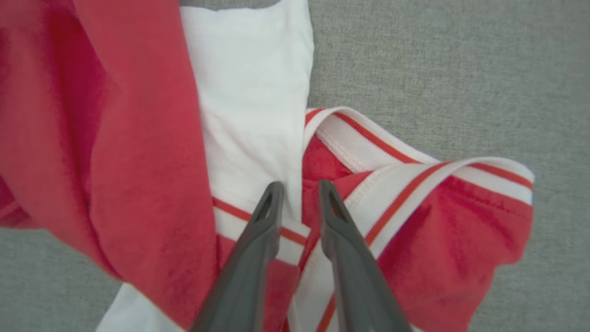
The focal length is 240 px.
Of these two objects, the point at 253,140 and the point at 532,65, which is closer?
the point at 253,140

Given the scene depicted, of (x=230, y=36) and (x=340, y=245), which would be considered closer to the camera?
(x=340, y=245)

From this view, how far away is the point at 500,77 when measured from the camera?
0.413 feet

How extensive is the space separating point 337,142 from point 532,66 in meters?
0.117

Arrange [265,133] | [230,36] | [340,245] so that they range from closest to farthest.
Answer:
[340,245] → [265,133] → [230,36]

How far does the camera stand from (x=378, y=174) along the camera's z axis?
3.93 inches

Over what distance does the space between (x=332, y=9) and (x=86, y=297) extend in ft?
0.634

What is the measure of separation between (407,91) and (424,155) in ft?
0.119

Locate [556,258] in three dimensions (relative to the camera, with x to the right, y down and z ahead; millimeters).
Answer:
(125, 44, 112)

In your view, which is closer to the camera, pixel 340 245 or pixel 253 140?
pixel 340 245

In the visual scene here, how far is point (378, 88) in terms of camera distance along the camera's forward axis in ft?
0.407

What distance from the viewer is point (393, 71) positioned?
0.126 meters

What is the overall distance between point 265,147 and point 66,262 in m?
0.117

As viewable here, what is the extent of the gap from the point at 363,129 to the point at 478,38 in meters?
0.088

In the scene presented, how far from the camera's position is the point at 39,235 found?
0.116 metres

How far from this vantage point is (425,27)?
0.428ft

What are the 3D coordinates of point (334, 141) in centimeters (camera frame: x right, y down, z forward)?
(1.8, -1.1, 11.4)

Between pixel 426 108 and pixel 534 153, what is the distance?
2.28 inches

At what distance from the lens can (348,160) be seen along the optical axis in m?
0.113

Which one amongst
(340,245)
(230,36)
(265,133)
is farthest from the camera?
(230,36)

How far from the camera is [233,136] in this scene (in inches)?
4.16

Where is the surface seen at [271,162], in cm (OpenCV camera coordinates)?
(-1.0, -0.1, 10.0)

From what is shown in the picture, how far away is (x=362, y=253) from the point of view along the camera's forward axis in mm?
65
